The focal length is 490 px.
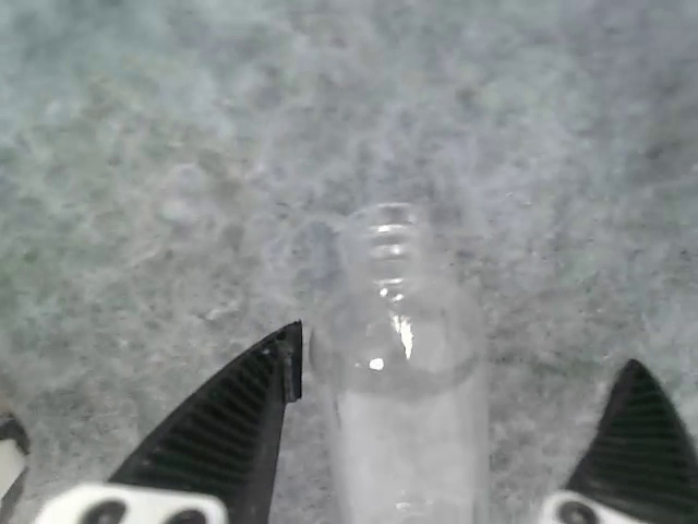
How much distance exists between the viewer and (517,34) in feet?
0.373

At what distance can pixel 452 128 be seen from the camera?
123 mm

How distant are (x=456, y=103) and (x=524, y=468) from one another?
12.9 cm

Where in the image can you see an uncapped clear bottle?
(404, 337)

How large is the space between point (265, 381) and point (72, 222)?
0.223 ft

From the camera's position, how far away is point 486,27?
11.3 cm

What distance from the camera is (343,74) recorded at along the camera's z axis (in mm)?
117

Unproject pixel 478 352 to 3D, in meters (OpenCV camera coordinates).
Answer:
(0.041, 0.028, 0.150)

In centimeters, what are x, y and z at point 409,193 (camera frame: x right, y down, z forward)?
(1.7, -1.8, 13.0)

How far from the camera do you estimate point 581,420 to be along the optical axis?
0.167m

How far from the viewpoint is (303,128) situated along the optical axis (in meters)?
0.122

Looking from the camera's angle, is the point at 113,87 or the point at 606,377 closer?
the point at 113,87

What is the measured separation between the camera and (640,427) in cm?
9.1

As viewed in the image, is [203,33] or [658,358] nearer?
[203,33]

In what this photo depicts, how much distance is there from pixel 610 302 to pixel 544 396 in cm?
3.7

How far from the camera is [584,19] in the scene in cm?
11.3

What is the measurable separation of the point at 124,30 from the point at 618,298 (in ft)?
0.488
